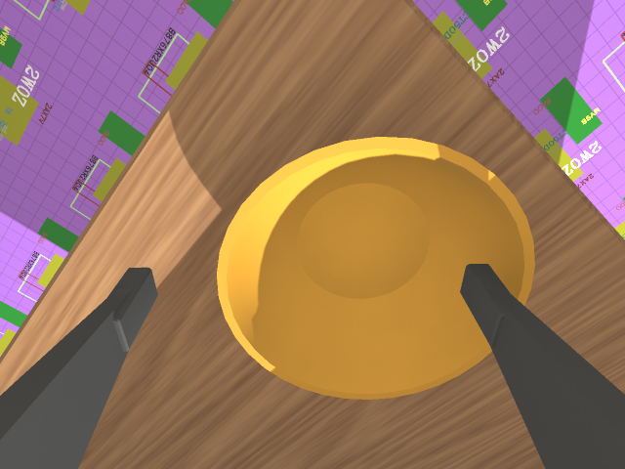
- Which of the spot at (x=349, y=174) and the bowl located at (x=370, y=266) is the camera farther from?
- Looks like the bowl located at (x=370, y=266).
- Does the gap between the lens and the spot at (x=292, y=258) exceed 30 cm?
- No
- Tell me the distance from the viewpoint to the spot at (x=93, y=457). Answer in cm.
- 21.8 cm, roughly.
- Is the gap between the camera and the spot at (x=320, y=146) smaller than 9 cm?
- No
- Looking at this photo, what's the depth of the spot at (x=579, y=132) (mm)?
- 905 mm from the camera.
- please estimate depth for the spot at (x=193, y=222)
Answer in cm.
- About 14.7 cm.
